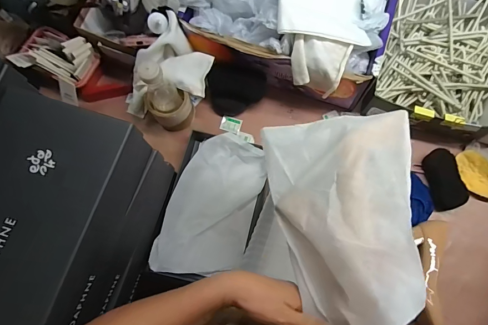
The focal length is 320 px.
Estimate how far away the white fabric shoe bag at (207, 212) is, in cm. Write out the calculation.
Edge pixels: (235, 134), (185, 274)
Real span ≈ 30.5 cm
Span in the image = √((235 - 185)² + (274 - 134)²) = 149 px
Distance = focal length · real span / span in the image = 320 · 30.5 / 149 = 65.5 cm
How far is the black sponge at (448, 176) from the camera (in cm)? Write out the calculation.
Edge pixels: (435, 148), (454, 209)
Real span ≈ 13.7 cm
Span in the image = √((454 - 435)² + (209 - 148)²) = 64 px
Distance = focal length · real span / span in the image = 320 · 13.7 / 64 = 68.5 cm
